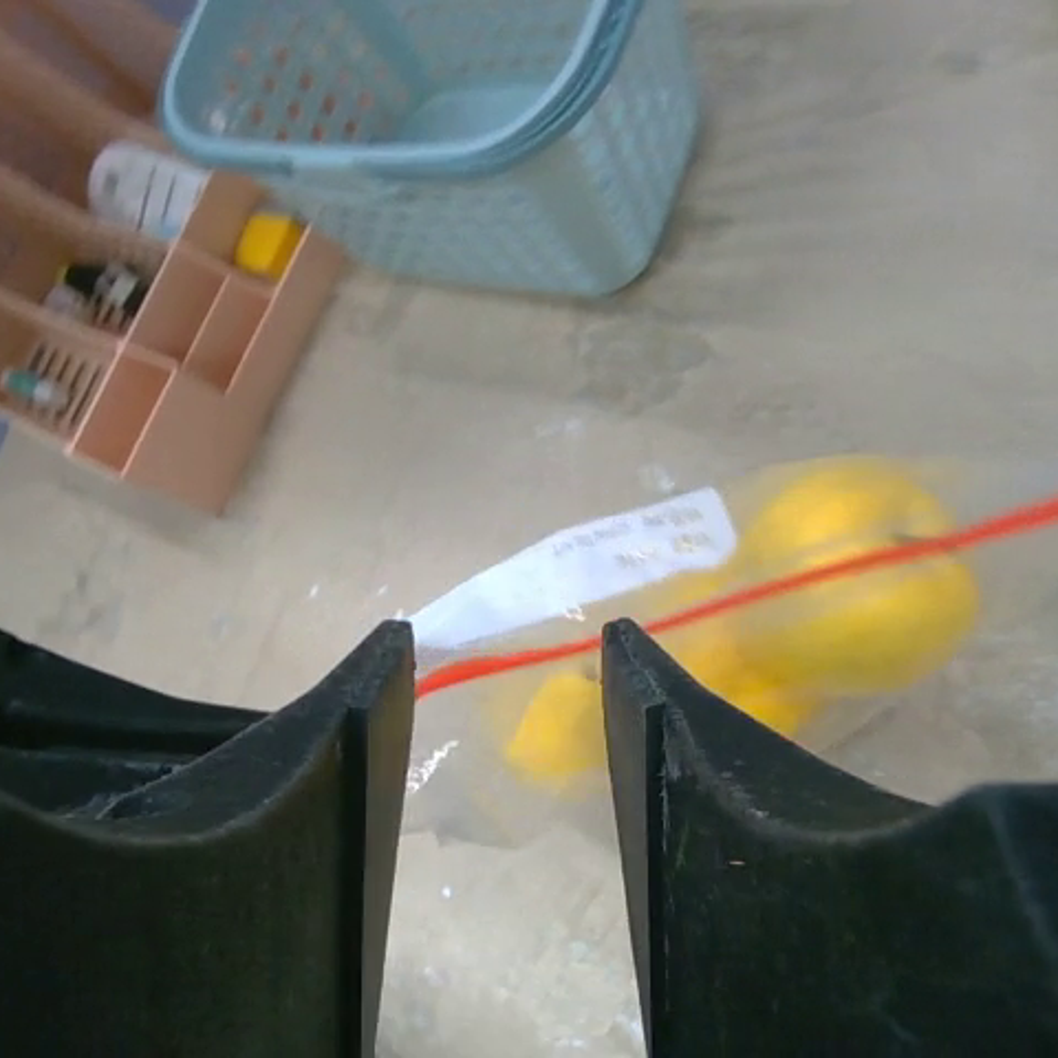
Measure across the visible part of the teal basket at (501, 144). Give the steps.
Real span ≈ 29.3 cm
Opposite edges: (177, 147), (691, 147)
Span in the image = 691 − 177 = 514 px
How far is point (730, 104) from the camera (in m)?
0.540
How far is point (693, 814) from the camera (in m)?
0.075
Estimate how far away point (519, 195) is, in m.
0.429
